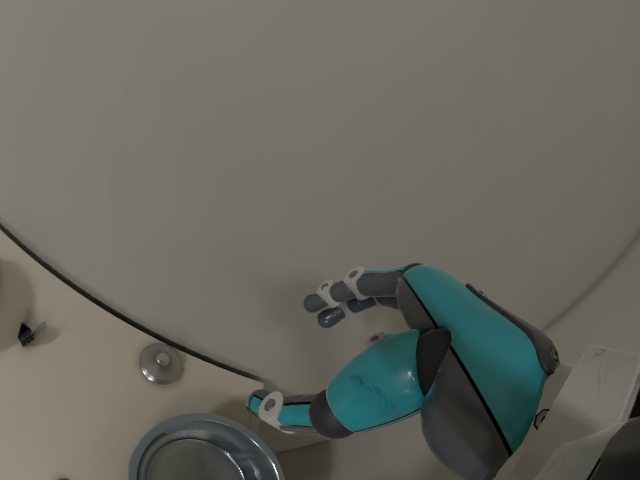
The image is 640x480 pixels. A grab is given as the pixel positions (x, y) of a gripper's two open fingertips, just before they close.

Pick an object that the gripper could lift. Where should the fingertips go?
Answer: [[15, 339], [40, 336]]

